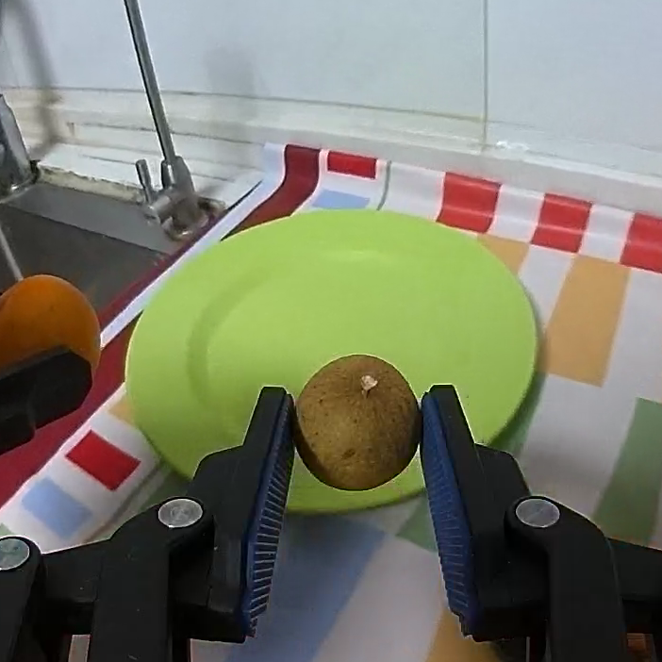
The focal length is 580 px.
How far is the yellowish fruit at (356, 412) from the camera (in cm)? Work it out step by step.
Real size ≈ 2.7 cm
Edge pixels: (356, 355), (356, 489)
Size in pixels = 489 - 355 = 134 px
Distance from the camera = focal length · real size / size in pixels = 580 · 2.7 / 134 = 11.7 cm
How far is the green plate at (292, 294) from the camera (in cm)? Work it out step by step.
Real size ≈ 22.0 cm
Edge pixels: (128, 358), (533, 311)
Size in pixels = √((533 - 128)² + (358 - 311)²) = 408 px
Distance from the camera = focal length · real size / size in pixels = 580 · 22.0 / 408 = 31.3 cm
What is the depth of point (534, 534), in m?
0.068
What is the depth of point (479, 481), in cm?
8.3
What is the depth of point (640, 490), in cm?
22.4
